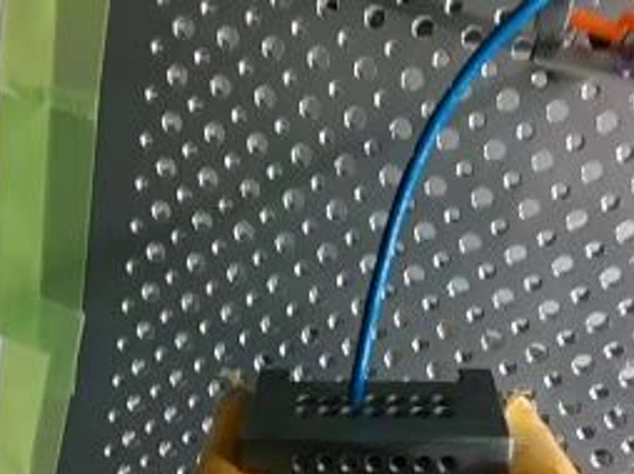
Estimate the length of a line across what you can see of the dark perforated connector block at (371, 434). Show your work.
Real size ~ 4.2 cm
Endpoints: (240, 434), (507, 434)
Size in pixels = 507 - 240 = 267 px
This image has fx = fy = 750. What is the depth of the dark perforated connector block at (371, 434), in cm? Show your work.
Depth = focal length * real size / size in pixels = 750 * 4.2 / 267 = 11.8 cm
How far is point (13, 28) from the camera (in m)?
0.333
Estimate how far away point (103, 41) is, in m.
0.327
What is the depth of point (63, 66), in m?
0.334
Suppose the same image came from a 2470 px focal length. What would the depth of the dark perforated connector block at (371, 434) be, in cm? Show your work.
Depth = focal length * real size / size in pixels = 2470 * 4.2 / 267 = 38.9 cm
